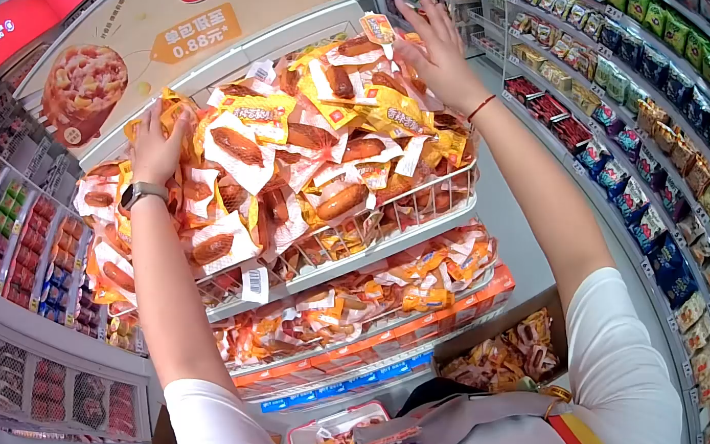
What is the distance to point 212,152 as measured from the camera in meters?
0.356

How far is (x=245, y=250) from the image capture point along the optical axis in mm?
383

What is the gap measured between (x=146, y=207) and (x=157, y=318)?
0.137 metres

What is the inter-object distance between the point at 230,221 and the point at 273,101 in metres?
0.161

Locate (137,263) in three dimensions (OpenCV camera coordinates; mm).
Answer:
(-255, 47, 306)

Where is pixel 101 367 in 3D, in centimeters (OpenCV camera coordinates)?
(-154.8, 90.2, 132.1)

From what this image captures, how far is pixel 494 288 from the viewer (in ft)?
2.700

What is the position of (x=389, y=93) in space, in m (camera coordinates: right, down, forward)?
(0.046, -0.158, 0.366)

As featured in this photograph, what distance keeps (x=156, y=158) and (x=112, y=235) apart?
19.6cm

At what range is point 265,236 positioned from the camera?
1.296ft

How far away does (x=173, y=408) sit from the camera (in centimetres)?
24.3

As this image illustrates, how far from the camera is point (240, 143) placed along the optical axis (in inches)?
13.39

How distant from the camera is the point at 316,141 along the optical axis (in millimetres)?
358

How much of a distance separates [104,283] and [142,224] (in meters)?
0.201

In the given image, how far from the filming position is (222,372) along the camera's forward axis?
307 mm

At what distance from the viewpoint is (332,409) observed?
1.288 meters
